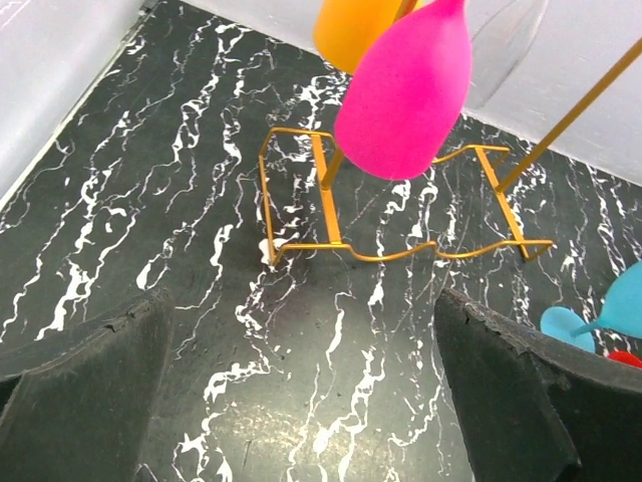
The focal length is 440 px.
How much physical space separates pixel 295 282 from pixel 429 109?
240mm

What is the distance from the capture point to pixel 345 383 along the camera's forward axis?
41.9 cm

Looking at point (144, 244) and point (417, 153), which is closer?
point (417, 153)

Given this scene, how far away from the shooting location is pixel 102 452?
0.099 m

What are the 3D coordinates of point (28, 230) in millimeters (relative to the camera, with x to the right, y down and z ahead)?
(-278, -10, 402)

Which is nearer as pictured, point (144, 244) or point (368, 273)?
point (144, 244)

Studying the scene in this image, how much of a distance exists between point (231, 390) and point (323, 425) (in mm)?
90

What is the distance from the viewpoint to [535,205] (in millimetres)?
627

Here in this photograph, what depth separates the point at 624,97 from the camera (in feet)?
2.043

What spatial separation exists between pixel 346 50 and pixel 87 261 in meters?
0.304

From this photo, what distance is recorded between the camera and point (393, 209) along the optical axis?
545 mm

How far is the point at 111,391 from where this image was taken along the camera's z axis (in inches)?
4.07

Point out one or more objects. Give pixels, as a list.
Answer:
- pink glass (404, 90)

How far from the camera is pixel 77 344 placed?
92 millimetres

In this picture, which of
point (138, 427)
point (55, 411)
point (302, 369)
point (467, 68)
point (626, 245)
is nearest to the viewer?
point (55, 411)

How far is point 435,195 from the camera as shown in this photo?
578 mm

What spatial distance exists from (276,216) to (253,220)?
0.028 m

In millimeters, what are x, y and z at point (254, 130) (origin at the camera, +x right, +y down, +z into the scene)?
(-84, -139, 543)
